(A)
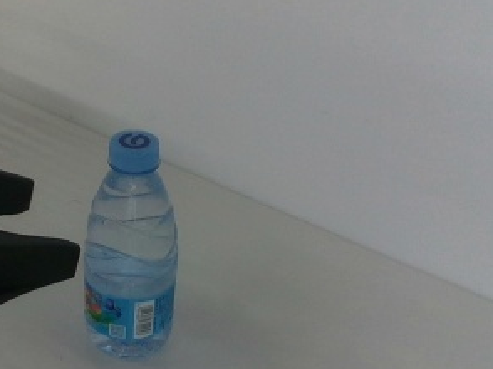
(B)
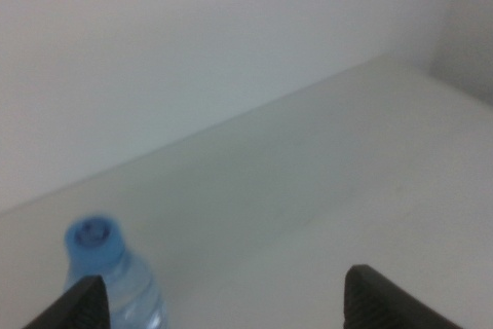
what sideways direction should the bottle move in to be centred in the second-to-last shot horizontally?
right

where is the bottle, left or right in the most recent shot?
left

